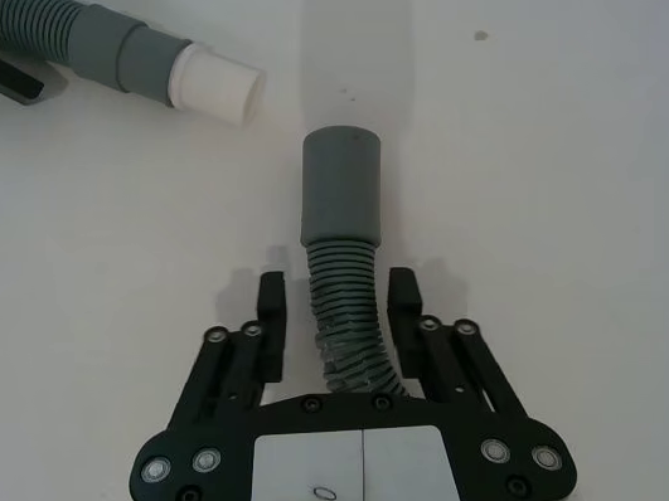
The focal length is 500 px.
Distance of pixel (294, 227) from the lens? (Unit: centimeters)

16.3 centimeters

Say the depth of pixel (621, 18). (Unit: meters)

0.173 meters

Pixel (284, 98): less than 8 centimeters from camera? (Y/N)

N

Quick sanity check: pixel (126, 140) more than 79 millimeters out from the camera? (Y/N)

Y

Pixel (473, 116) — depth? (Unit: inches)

6.6 inches

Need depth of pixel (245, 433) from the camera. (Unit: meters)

0.108 meters

